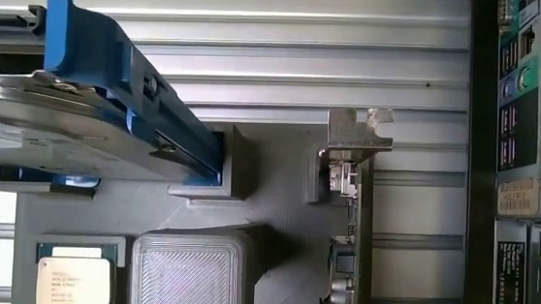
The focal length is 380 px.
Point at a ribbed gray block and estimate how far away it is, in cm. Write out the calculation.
Position in the image: (192, 289)
Endpoints: (131, 287), (253, 291)
Apparent size = sqrt((253 - 131)^2 + (291 - 287)^2) = 122 px
Actual size: about 2.9 cm
Depth = focal length * actual size / apparent size = 380 * 2.9 / 122 = 9.0 cm
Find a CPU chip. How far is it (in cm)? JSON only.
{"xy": [74, 291], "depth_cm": 21.3}
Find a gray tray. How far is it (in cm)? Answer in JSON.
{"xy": [285, 260], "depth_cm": 22.8}
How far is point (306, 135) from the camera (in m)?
0.232
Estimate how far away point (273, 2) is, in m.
0.242
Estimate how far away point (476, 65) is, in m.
0.221
